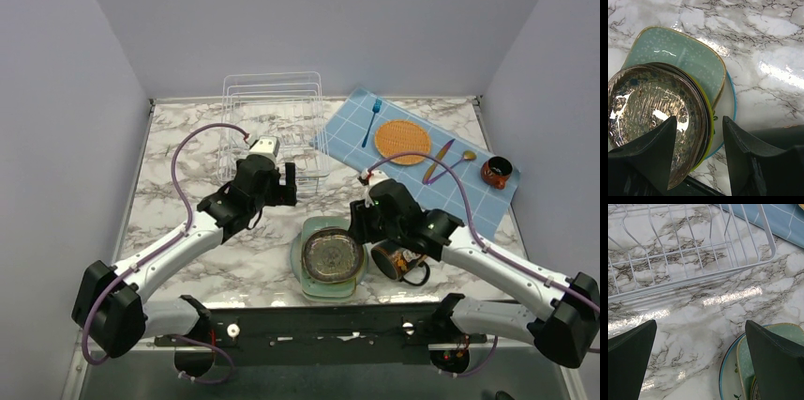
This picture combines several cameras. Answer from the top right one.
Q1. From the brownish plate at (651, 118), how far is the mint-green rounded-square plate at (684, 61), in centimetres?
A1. 9

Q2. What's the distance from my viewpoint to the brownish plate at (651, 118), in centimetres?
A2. 21

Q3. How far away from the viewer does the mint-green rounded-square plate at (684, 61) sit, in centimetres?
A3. 22

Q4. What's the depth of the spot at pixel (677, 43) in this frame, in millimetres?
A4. 216

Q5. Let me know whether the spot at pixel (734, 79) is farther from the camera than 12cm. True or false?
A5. true

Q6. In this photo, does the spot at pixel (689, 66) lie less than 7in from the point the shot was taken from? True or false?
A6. false

